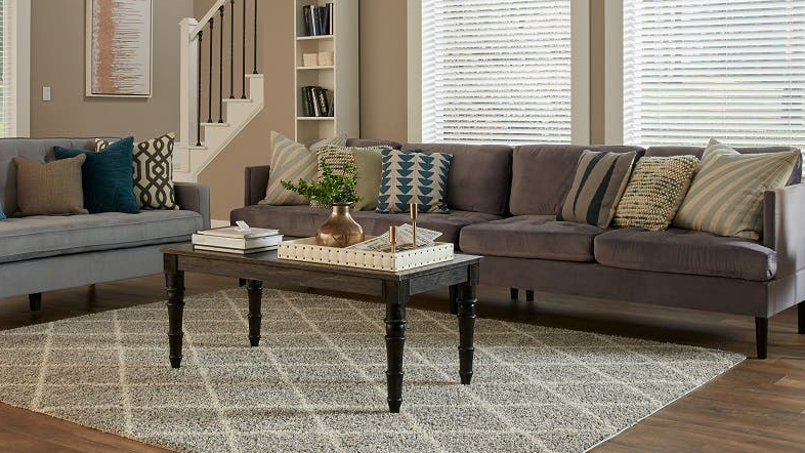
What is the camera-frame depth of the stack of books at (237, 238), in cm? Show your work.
Edges: (191, 235), (281, 242)
Real span across the line of sight ≈ 35.8 cm
Span in pixels = √((281 − 191)² + (242 − 235)²) = 90 px
Focal length ≈ 1020 px
Depth = focal length × real span / span in pixels = 1020 × 35.8 / 90 = 405.7 cm
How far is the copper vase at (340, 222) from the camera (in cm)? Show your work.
Edges: (315, 236), (364, 236)
Real span across the line of sight ≈ 18.6 cm
Span in pixels = 364 − 315 = 49 px
Depth = focal length × real span / span in pixels = 1020 × 18.6 / 49 = 387.2 cm
